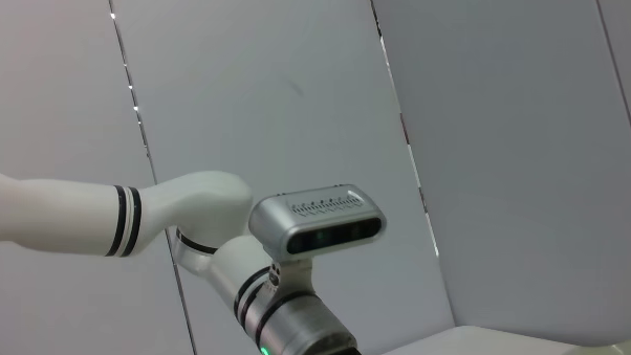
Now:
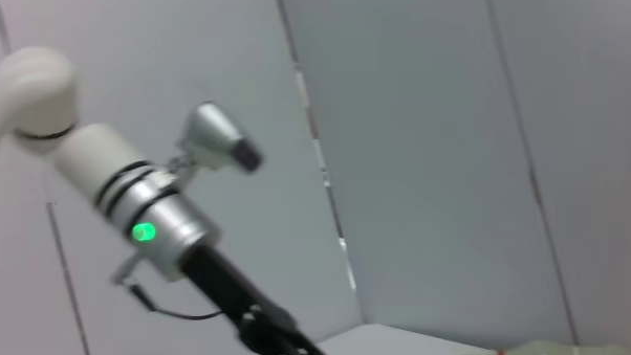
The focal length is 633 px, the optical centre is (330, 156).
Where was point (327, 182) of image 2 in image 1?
[419, 184]
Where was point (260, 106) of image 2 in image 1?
[352, 109]
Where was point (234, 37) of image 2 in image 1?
[327, 42]
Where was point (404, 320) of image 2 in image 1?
[499, 323]
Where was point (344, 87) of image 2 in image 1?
[436, 89]
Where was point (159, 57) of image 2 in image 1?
[259, 62]
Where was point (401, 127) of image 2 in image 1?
[498, 126]
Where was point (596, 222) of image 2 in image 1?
out of view
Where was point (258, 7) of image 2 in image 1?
[350, 14]
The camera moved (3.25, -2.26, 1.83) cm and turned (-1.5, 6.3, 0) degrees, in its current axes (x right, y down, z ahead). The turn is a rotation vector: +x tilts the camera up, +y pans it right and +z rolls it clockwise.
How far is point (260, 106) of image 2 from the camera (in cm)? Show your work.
In image 1: (352, 109)
Lens distortion: small
Corrected for the turn = (352, 109) rotated by (1.5, -6.3, 0) degrees = (282, 92)
Disparity in x = 282 − 260 = 22 px
Pixels from centre = 282 − 330 = -48 px
Depth = (focal length × move right − pixels from centre × move ahead) / disparity = (633 × 3.25 − (-48) × 1.83) / 22 = (2057.25 − (-87.84)) / 22 = 2145.09 / 22 = 97.5 cm
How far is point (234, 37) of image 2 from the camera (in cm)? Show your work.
In image 1: (327, 42)
Lens distortion: small
Corrected for the turn = (327, 42) rotated by (1.5, -6.3, 0) degrees = (257, 24)
Disparity in x = 257 − 234 = 23 px
Pixels from centre = 257 − 330 = -73 px
Depth = (focal length × move right − pixels from centre × move ahead) / disparity = (633 × 3.25 − (-73) × 1.83) / 23 = (2057.25 − (-133.59)) / 23 = 2190.84 / 23 = 95.3 cm
